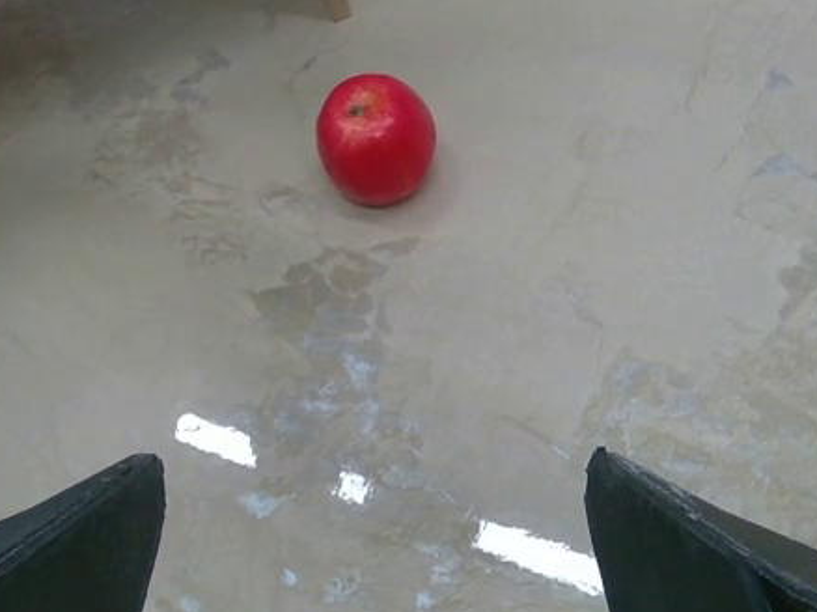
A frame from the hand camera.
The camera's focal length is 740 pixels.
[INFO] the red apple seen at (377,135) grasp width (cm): 7.4
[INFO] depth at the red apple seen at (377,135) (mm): 442
